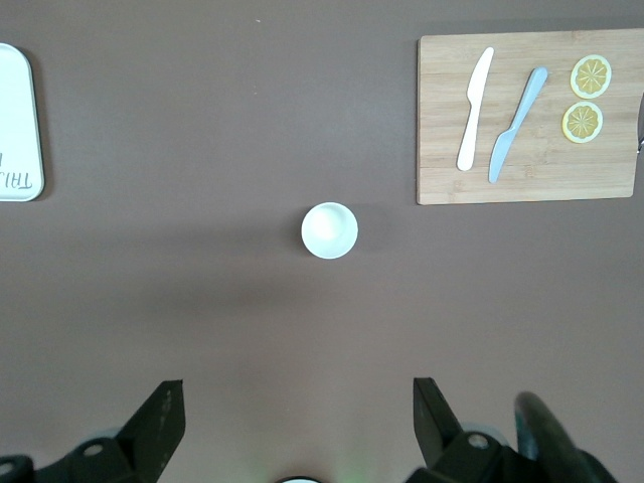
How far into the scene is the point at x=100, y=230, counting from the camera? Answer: It's about 59.5 centimetres away.
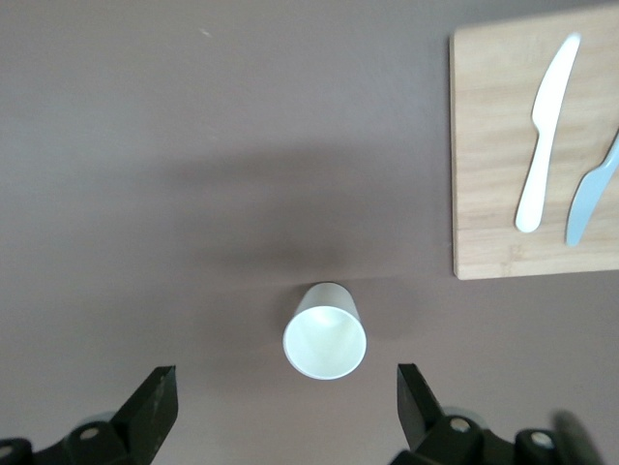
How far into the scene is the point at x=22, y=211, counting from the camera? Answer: It's about 41.7 centimetres away.
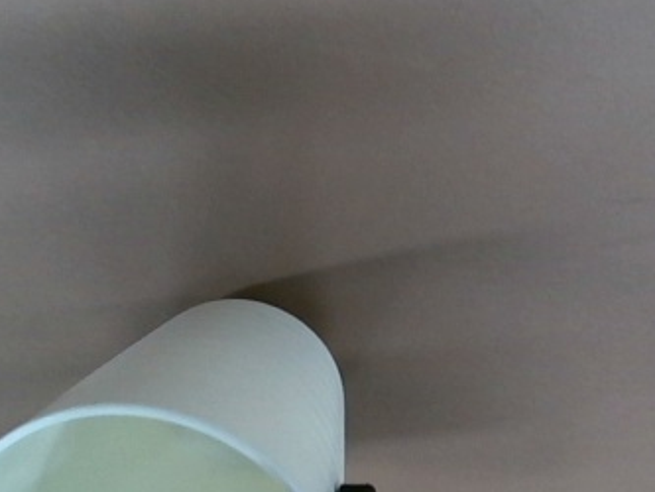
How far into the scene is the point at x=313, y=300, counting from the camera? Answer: It's about 20.0 centimetres away.
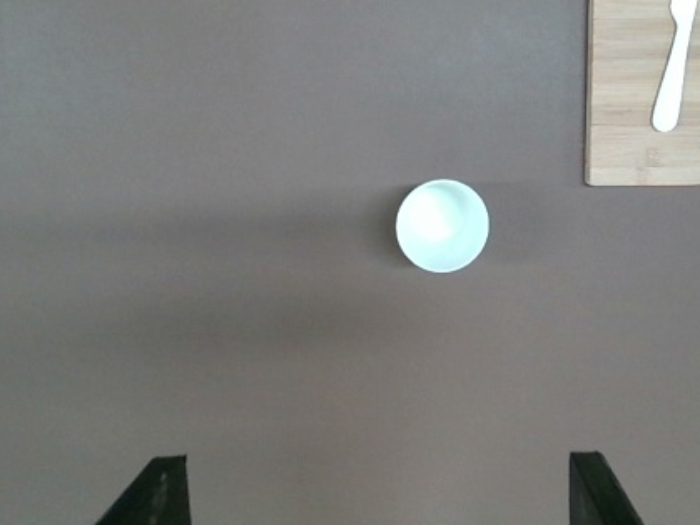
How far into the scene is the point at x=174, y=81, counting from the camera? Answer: It's about 59.3 centimetres away.
